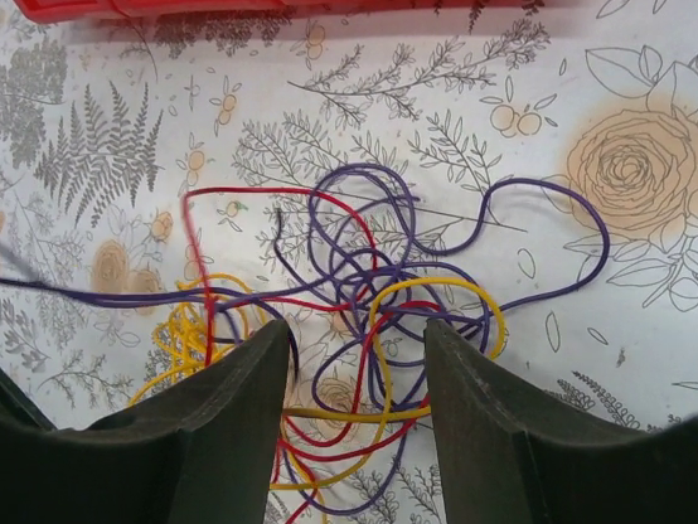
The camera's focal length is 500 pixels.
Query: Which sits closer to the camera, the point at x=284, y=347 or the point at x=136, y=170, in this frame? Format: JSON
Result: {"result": "point at x=284, y=347"}
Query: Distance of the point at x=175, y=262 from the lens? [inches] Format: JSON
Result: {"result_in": 10.9}
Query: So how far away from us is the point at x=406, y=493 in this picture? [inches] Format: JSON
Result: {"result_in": 7.3}
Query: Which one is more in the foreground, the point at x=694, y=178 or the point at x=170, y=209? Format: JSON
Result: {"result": "point at x=694, y=178"}
